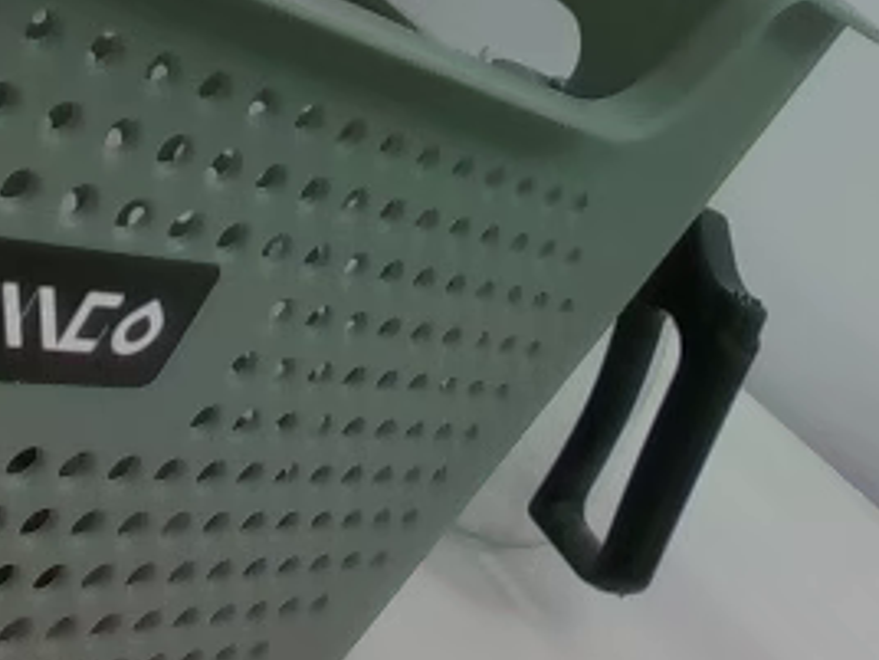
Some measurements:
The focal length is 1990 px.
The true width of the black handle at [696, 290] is 39 millimeters.
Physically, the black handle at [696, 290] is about 100 millimeters in length.
